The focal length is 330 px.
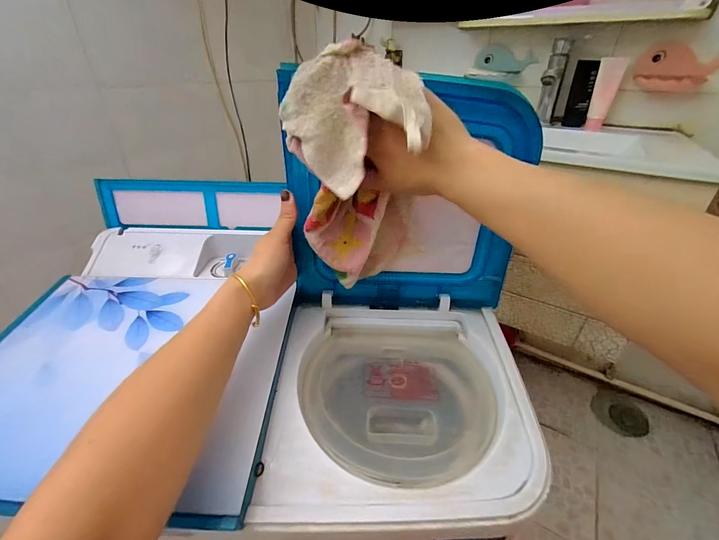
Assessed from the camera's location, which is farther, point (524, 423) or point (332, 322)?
point (332, 322)

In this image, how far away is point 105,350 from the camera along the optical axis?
37.5 cm

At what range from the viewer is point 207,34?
0.87 metres

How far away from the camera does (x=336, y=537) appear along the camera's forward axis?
2.670 feet

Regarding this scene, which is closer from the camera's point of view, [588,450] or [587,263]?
[587,263]

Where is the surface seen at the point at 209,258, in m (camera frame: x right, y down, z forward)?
(-0.234, -0.018, 0.519)

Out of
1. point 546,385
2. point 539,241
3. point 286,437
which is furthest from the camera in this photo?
point 546,385

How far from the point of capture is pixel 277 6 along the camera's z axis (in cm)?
98.0

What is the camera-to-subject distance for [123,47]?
792 millimetres

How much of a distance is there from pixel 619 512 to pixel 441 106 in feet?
3.58

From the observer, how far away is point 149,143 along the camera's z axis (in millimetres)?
899

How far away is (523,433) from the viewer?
32.5 centimetres

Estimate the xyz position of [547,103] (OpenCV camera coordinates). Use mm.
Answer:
(476, -421, 845)

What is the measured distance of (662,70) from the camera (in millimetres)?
755

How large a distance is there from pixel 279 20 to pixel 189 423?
1154 millimetres

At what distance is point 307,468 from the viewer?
30.7 cm

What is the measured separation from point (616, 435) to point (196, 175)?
1.50 m

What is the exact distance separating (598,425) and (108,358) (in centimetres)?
127.2

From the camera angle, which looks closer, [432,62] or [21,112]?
[21,112]

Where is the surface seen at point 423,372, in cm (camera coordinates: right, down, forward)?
(7.6, 12.1, 39.4)

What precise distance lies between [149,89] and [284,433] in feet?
3.13

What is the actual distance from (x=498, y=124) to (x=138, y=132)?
92.0cm

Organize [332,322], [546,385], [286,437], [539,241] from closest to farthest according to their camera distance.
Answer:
1. [539,241]
2. [286,437]
3. [332,322]
4. [546,385]
